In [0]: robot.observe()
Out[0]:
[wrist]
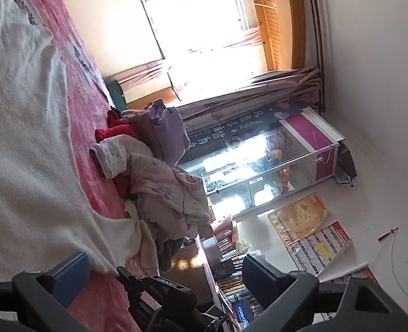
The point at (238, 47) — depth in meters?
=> around 3.58m
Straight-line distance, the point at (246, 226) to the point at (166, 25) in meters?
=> around 2.63m
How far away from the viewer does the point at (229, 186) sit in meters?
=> around 2.07m
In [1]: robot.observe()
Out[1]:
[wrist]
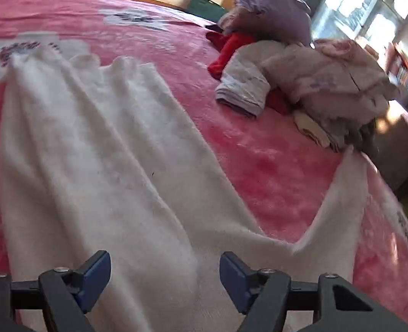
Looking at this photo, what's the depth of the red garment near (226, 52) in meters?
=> around 0.65m
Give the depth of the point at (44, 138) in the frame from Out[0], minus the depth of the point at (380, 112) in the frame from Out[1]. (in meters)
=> -0.17m
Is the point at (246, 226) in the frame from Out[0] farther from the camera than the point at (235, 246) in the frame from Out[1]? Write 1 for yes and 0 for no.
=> 1
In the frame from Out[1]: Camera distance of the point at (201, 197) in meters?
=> around 0.31m
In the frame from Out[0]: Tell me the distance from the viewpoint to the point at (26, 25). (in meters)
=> around 0.39m
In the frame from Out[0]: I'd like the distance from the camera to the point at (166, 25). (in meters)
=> around 3.30m
